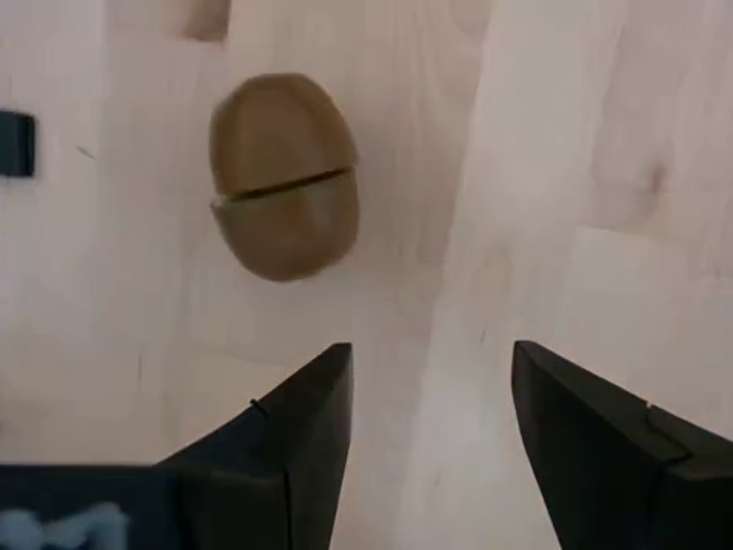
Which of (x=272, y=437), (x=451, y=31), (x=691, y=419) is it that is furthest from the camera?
(x=691, y=419)

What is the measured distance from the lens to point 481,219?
0.619 feet

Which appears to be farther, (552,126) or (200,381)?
(200,381)

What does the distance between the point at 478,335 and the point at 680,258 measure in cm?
8.3

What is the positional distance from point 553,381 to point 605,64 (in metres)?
0.143

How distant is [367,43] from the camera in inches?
7.10

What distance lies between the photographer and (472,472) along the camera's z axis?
8.25 inches

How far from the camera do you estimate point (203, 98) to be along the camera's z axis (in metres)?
0.189

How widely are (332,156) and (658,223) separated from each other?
0.127 meters

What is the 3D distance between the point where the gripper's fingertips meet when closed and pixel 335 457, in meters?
0.033

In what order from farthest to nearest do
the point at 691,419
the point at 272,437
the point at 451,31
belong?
the point at 691,419 > the point at 451,31 > the point at 272,437

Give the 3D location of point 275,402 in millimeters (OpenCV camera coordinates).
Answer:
(-14, 19, 75)

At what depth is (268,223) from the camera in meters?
0.150

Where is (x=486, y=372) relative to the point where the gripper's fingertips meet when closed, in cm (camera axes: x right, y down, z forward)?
(3.5, 2.0, 9.2)

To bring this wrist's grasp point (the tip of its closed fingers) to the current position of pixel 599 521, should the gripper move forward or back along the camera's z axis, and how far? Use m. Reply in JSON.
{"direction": "back", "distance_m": 0.039}

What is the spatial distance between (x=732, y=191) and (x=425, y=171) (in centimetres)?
11.5

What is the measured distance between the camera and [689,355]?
0.630 ft

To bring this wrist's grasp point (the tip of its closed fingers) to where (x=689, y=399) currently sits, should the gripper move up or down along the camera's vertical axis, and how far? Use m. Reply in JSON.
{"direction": "down", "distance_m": 0.032}

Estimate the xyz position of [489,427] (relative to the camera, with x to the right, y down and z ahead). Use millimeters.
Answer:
(52, 64, 205)

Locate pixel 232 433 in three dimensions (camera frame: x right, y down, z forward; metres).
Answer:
(-0.018, 0.021, 0.066)

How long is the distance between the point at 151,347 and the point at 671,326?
0.698 feet

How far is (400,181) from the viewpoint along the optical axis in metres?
0.189

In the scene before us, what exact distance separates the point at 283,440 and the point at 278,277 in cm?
10.1

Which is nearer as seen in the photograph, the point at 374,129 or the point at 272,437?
the point at 272,437

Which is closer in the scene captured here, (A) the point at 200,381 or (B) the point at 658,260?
(B) the point at 658,260

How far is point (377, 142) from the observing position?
7.35 inches

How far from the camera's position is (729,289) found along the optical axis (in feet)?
0.610
